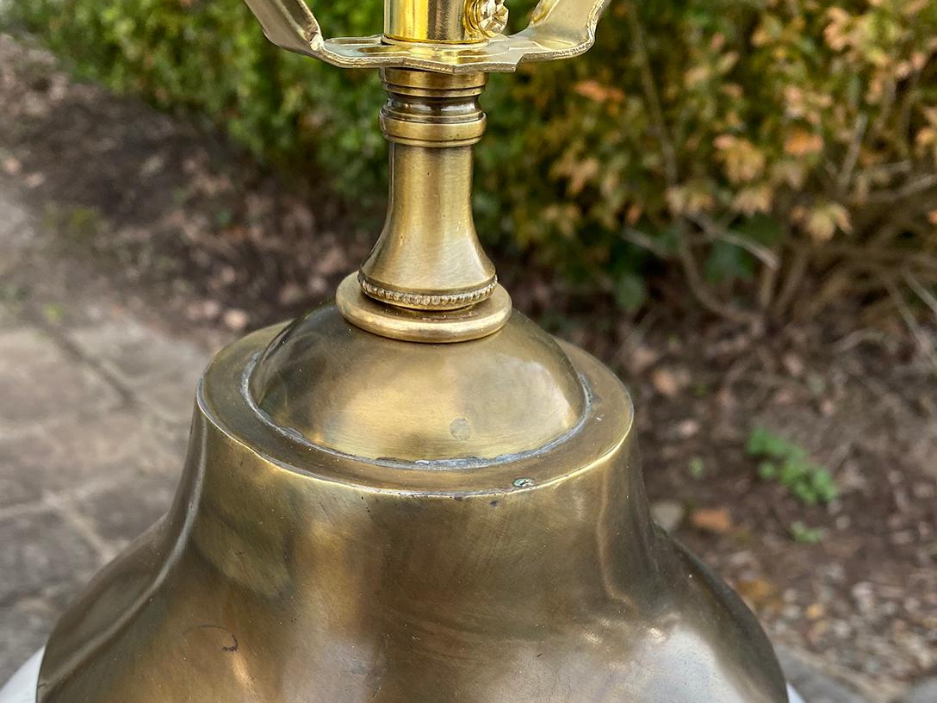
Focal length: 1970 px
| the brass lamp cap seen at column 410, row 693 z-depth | 36.8 cm |
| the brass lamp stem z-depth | 36.4 cm |
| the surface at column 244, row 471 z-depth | 37.0 cm |
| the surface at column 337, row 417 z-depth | 36.8 cm |
